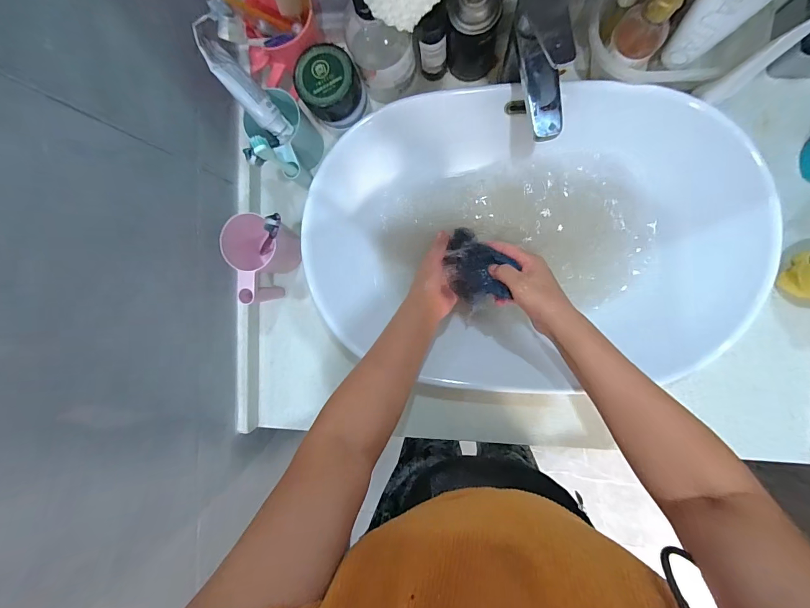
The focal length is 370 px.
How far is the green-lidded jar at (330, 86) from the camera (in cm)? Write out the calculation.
Endpoints: (308, 47), (351, 125)
Physical span ≈ 11.5 cm
Span in the image = √((351 − 308)² + (125 − 47)²) = 89 px
Distance = focal length × physical span / span in the image = 370 × 11.5 / 89 = 47.8 cm
